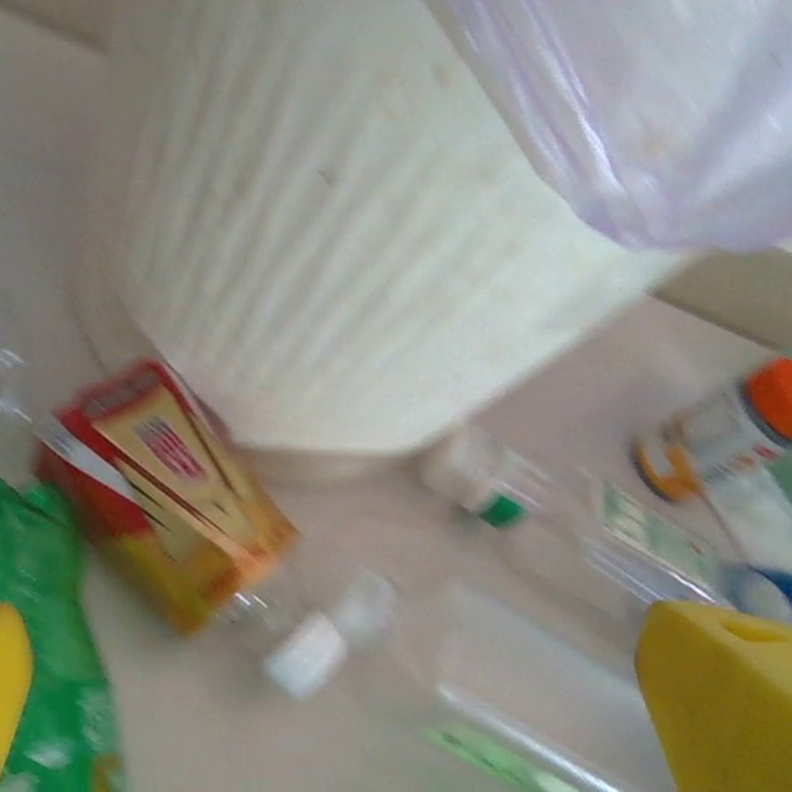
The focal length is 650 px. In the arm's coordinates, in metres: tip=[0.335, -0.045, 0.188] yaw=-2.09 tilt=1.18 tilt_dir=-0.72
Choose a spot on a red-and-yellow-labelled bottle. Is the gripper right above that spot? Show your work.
Red-and-yellow-labelled bottle: at (164, 489)
Going straight down, the gripper lands: below the image
Offset right in the image ≈ -0.009 m
Offset up in the image ≈ 0.084 m
Image right, in the arm's axes = (cos(yaw), sin(yaw)) = (cos(-2.09), sin(-2.09)) = (-0.496, -0.868)
Image up, in the arm's axes = (-sin(yaw), cos(yaw)) = (0.868, -0.496)
Move = offset right × image right + offset up × image up = -0.009 × (-0.496, -0.868) + 0.084 × (0.868, -0.496) = (0.077, -0.034) m
New position = tip + move = (0.335, -0.045) + (0.077, -0.034) = (0.412, -0.079) m
Distance to move = √(0.077² + (-0.034)²) = 0.084 m
Lined up (within 0.02 m)? 0.084 ≥ 0.02, so no
